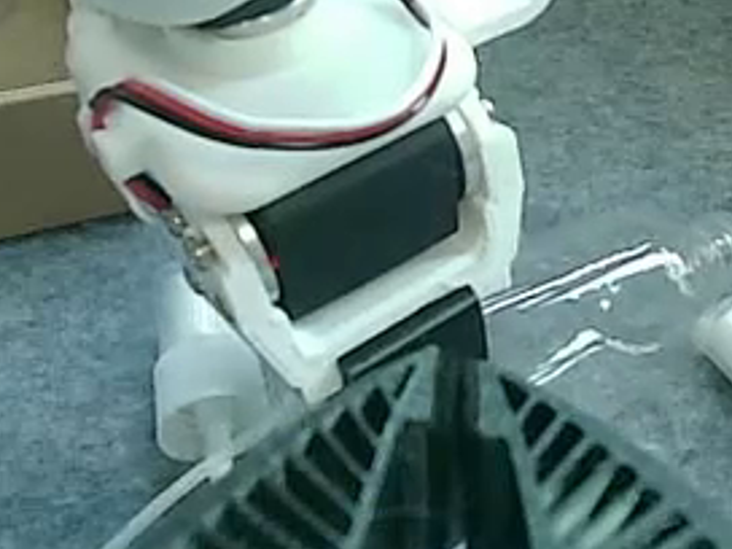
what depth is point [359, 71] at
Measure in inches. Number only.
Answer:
6.3
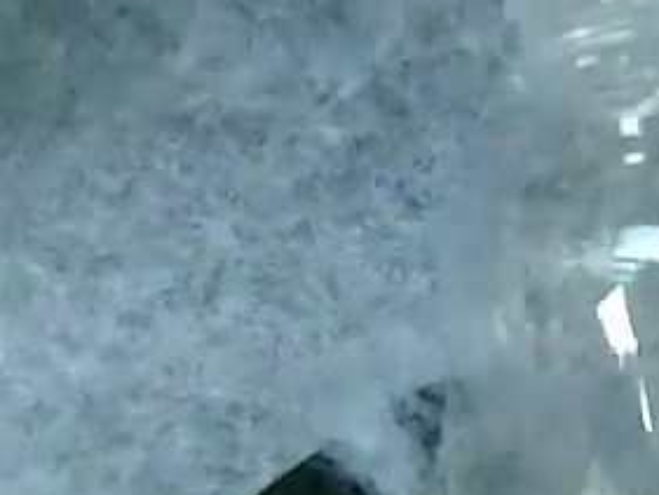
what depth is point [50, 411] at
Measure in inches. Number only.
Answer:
5.9
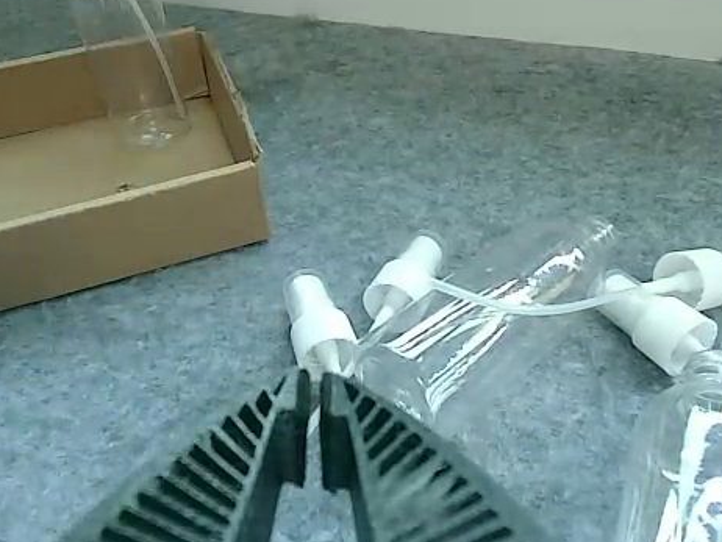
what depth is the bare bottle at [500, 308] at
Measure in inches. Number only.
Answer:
10.8
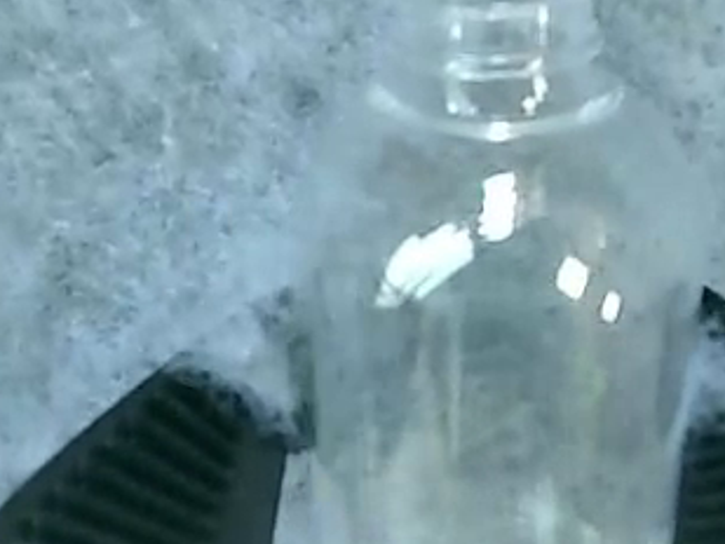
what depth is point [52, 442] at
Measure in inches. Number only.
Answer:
5.9
